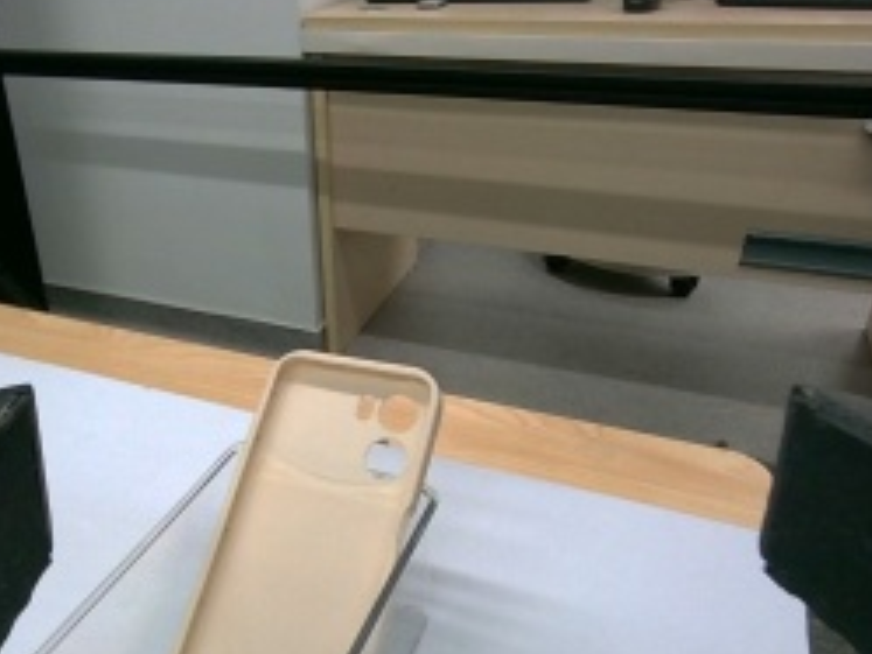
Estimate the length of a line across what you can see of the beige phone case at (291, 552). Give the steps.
Physical size ≈ 7.3 cm
Edges: (222, 528), (381, 584)
Apparent size = √((381 − 222)² + (584 − 528)²) = 169 px
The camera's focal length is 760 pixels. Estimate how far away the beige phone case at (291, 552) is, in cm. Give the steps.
Depth = focal length × physical size / apparent size = 760 × 7.3 / 169 = 32.8 cm
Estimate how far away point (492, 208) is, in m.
1.457
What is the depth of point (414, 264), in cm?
222.8
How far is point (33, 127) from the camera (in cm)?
180.3
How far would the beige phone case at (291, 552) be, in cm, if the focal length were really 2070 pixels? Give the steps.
Depth = focal length × physical size / apparent size = 2070 × 7.3 / 169 = 89.4 cm
